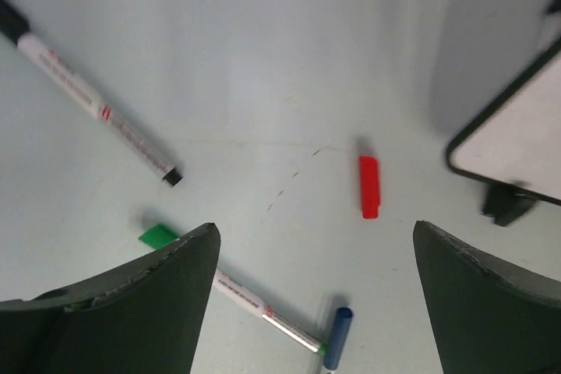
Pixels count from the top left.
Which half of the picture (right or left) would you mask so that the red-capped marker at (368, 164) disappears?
Right.
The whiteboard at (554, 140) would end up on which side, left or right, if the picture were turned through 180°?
Left.
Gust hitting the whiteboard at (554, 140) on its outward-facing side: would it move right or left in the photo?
Left.
